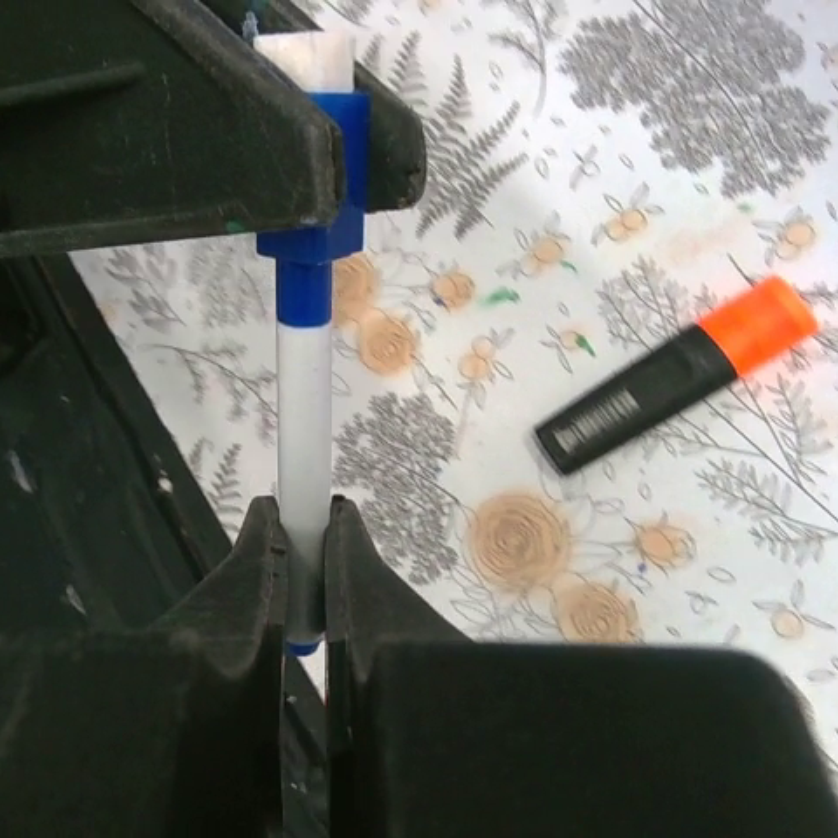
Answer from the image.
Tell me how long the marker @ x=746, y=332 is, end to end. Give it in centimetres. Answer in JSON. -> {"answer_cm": 10.7}
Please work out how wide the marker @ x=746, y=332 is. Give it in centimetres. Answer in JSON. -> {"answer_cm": 2.4}
